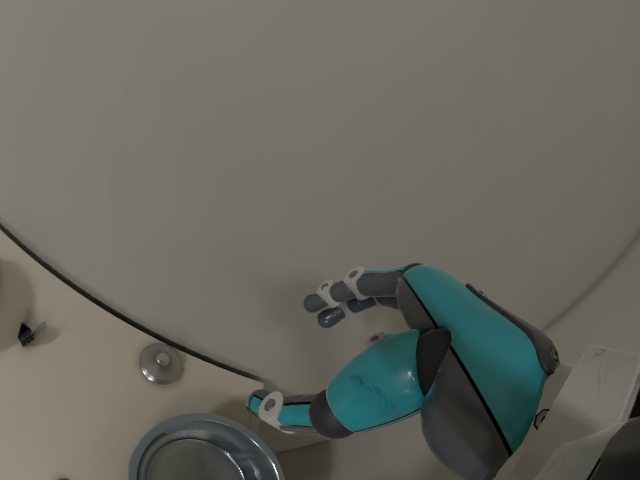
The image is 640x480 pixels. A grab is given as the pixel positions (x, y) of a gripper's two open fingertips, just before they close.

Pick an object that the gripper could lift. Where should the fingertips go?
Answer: [[15, 339], [40, 336]]

